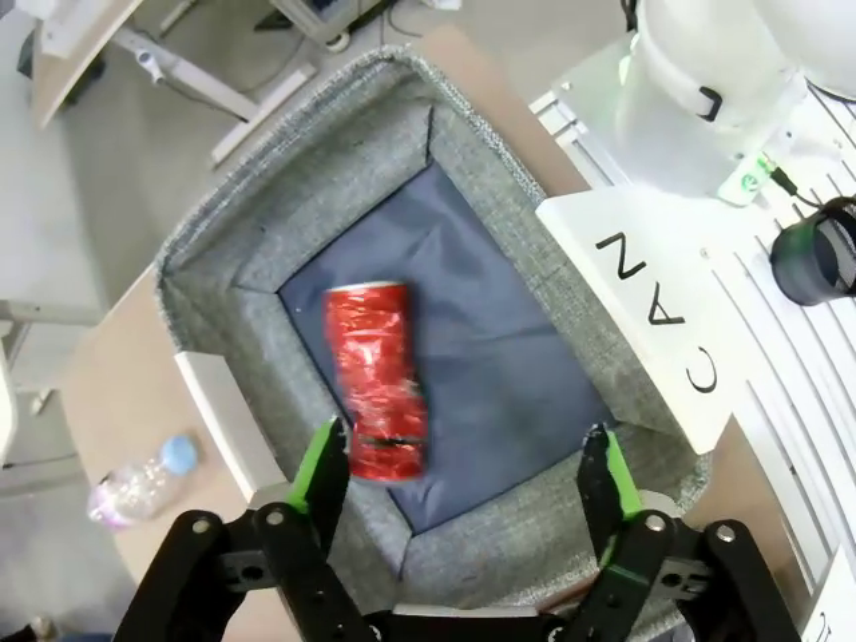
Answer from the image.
### Distance of the basket from the lens? In millimetres, please.
318 mm

### Distance of the red can from the lens? In millimetres, please.
302 mm

### Judging by the image, how wide do you think the red can is? In millimetres, please.
49 mm

### From end to end, how long is the red can? In millimetres, please.
130 mm

